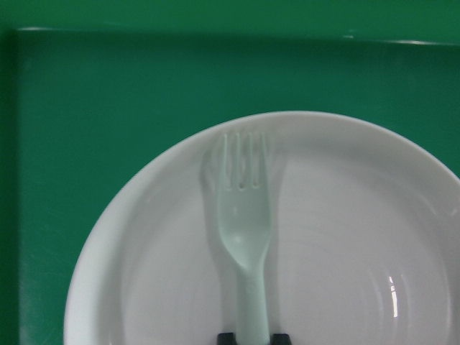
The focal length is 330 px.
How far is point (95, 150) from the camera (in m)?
0.154
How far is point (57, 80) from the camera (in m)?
0.152
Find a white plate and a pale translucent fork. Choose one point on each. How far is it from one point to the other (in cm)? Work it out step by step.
White plate: pixel (363, 267), depth ~ 15.6 cm
Pale translucent fork: pixel (243, 201), depth ~ 15.1 cm
Offset in the image plane ~ 6.5 cm
Depth offset = 15.6 - 15.1 = 0.5 cm
Distance = sqrt(offset in the image plane**2 + depth offset**2) = sqrt(6.5**2 + 0.5**2) = 6.5 cm
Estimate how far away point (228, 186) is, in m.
0.150
